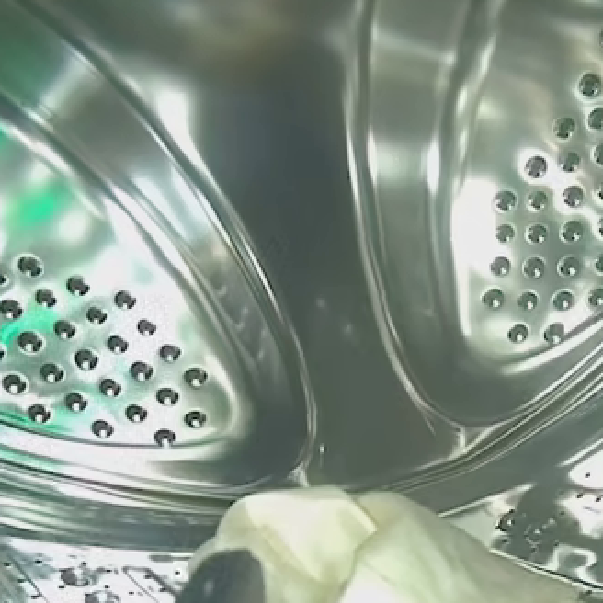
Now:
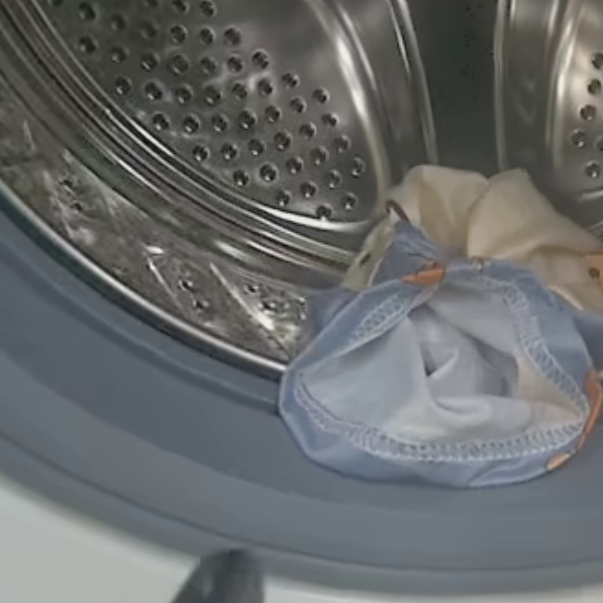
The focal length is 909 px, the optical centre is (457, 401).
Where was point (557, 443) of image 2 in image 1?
out of view
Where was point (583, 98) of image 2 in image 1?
[491, 249]
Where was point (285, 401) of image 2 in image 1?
out of view
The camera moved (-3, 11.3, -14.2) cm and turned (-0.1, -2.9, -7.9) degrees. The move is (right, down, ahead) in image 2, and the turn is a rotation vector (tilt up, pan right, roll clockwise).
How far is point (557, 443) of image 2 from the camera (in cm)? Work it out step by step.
Match in image 1: out of view, so can't triangulate
Estimated depth ≈ 24.6 cm
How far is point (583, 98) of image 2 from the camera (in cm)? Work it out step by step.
Match in image 1: (491, 249)
Lens distortion: small
Corrected for the turn = (491, 249) rotated by (0.1, 2.9, 7.9) degrees = (558, 256)
Parallax in y = 256 - 98 = 158 px
Pixels from centre = 256 - 401 = -145 px
Depth = (focal length * move down - pixels from centre * move ahead) / parallax = (909 * 11.3 - (-145) * (-14.2)) / 158 = (10271.7 - 2059) / 158 = 8212.7 / 158 = 52.0 cm
